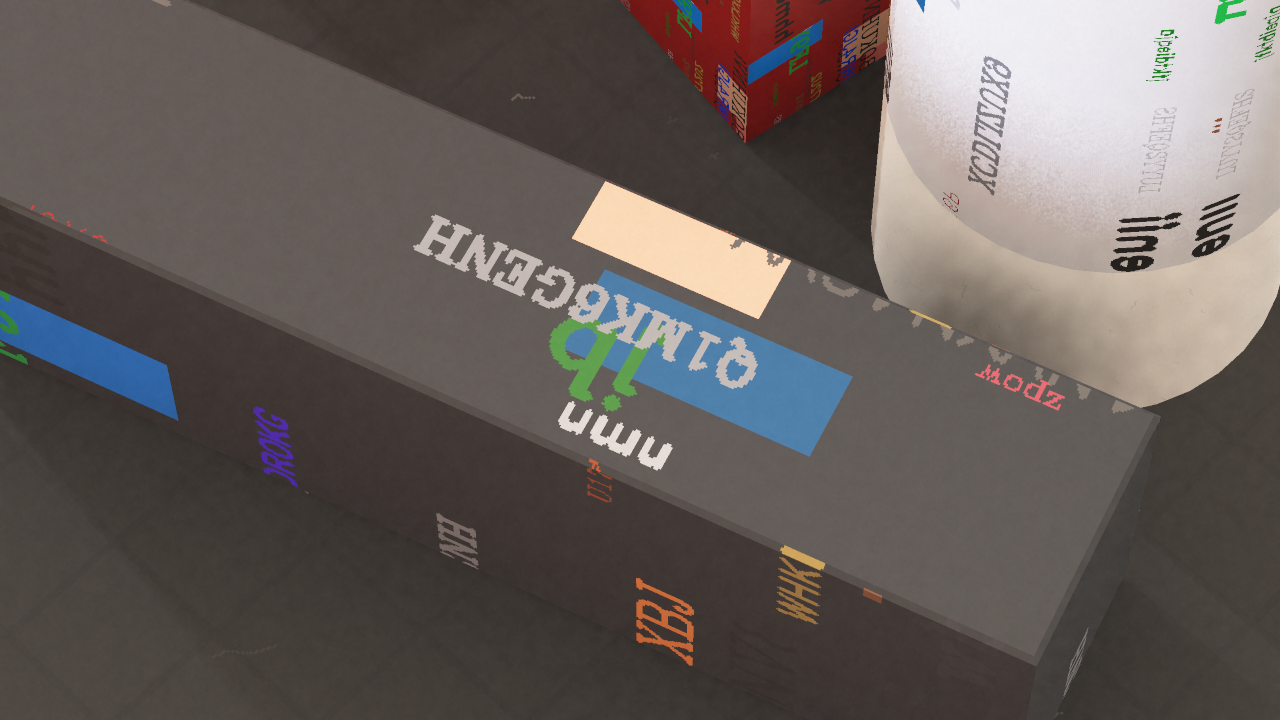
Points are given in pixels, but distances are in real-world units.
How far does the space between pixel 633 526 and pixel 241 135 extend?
75mm

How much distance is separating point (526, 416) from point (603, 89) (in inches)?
3.70

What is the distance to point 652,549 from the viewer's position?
0.544 metres

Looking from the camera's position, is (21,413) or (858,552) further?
(21,413)

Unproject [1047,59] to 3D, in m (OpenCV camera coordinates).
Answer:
(0.050, -0.037, 0.515)

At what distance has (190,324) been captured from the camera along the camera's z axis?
21.83 inches

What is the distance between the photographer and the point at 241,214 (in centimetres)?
55.0

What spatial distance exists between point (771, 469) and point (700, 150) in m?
0.091

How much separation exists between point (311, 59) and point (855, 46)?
0.294 ft

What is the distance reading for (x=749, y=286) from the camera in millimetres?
545

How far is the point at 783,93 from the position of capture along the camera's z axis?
0.606 m

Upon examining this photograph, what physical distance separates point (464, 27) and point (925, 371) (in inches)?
4.56

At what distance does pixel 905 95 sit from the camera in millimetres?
553

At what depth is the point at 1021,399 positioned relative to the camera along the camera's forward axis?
0.536m

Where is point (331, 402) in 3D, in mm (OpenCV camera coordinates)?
(-41, 6, 554)

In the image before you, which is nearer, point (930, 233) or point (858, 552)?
point (858, 552)

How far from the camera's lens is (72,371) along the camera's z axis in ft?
1.926

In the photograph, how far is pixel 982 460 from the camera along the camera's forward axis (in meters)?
0.532

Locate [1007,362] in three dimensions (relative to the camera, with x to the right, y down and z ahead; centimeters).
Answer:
(4.8, 0.0, 53.9)
